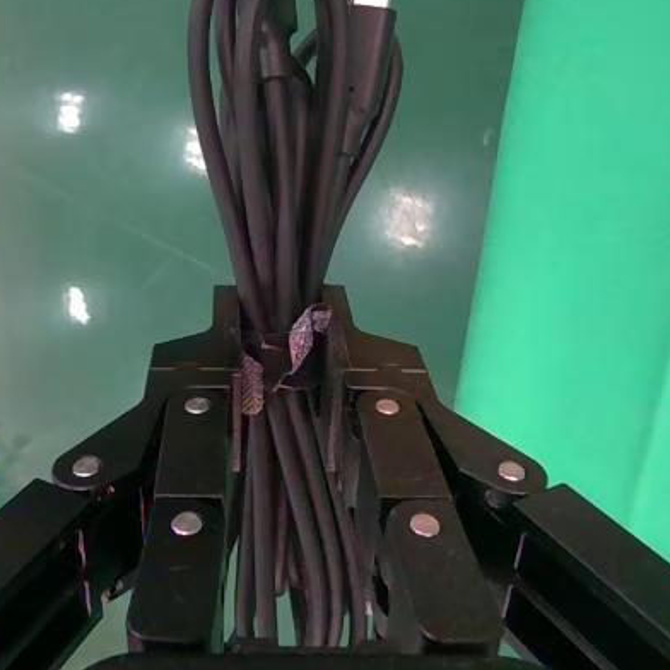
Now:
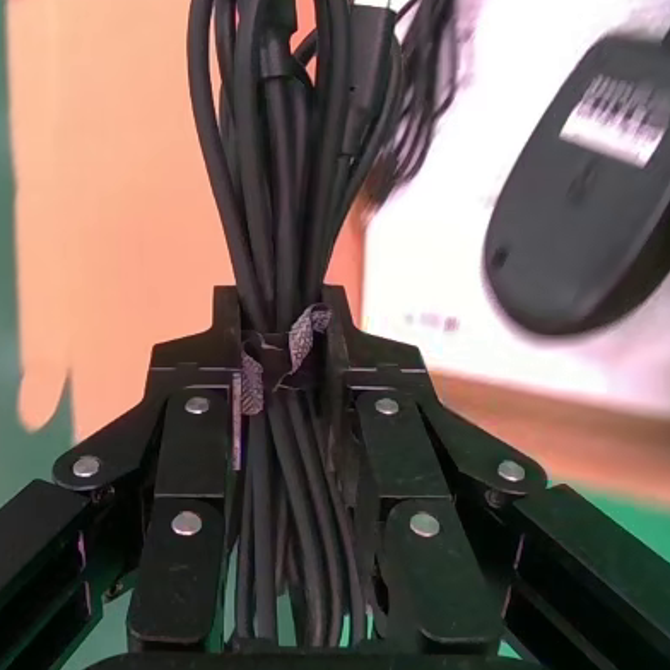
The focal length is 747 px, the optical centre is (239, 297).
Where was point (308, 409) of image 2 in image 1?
moved
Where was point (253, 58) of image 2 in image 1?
moved
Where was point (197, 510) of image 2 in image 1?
on the gripper
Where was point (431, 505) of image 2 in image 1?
on the gripper
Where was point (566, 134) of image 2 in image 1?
out of view
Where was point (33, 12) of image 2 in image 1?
out of view
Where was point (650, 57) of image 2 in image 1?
out of view
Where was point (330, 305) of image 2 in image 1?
on the gripper
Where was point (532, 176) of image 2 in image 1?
out of view
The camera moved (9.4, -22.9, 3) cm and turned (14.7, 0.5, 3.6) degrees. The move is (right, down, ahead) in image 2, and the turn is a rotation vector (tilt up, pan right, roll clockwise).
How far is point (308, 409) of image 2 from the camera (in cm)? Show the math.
Same point in image 1: it moved, so can't triangulate
Estimated depth ≈ 15.3 cm
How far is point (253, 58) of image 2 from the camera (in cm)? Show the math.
Same point in image 1: it moved, so can't triangulate
Estimated depth ≈ 14.2 cm
